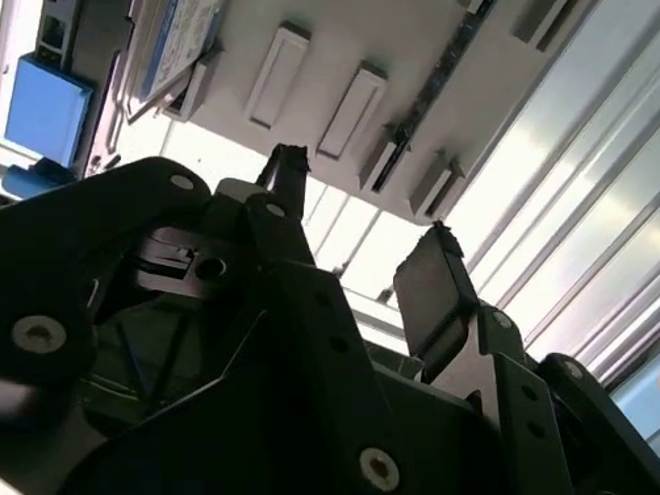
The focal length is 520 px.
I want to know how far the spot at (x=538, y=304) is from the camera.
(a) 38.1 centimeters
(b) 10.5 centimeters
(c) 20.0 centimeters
(a) 38.1 centimeters
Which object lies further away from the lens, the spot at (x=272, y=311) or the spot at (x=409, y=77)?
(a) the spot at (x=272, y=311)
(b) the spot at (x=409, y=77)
(b) the spot at (x=409, y=77)
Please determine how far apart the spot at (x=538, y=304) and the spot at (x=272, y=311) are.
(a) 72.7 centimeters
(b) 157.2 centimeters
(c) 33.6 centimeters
(c) 33.6 centimeters
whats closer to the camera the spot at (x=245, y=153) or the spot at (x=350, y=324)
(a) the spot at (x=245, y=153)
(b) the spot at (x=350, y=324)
(b) the spot at (x=350, y=324)
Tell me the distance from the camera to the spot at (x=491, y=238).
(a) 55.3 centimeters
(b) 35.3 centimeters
(b) 35.3 centimeters
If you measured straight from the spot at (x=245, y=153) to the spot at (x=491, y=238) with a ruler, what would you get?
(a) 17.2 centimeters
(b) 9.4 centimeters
(a) 17.2 centimeters
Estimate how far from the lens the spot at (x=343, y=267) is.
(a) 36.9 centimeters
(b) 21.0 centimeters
(a) 36.9 centimeters
